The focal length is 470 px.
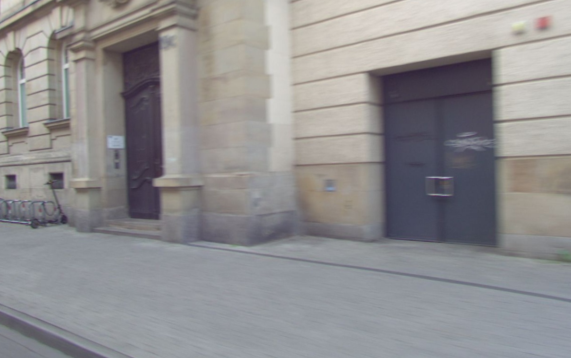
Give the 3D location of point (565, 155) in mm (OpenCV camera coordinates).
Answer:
(3931, -315, 6932)

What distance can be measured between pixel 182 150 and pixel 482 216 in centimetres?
547

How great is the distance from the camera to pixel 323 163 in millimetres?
9318

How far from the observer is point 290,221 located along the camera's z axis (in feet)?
31.2

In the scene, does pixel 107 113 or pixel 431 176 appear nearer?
pixel 431 176

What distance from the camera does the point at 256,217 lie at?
867 cm

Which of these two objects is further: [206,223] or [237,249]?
[206,223]

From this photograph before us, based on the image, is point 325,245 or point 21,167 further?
point 21,167

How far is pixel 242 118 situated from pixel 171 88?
62.7 inches

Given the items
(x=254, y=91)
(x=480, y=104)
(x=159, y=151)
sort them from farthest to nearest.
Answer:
1. (x=159, y=151)
2. (x=254, y=91)
3. (x=480, y=104)

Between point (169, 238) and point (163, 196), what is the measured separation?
6.00ft

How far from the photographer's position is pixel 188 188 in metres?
9.00

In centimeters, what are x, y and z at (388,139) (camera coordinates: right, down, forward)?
(193, -73, 907)

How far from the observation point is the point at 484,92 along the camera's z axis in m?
8.12

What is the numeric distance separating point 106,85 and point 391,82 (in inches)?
262

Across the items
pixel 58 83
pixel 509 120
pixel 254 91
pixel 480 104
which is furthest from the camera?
pixel 58 83

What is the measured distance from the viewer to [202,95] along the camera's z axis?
9.26 meters

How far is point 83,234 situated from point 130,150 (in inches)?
88.7

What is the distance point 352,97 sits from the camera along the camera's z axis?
885 centimetres

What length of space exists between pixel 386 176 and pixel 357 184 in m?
0.71

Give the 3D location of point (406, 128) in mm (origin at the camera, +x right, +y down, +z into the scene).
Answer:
(2240, -916, 8932)

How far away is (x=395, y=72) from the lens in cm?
890

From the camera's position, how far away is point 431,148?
868cm
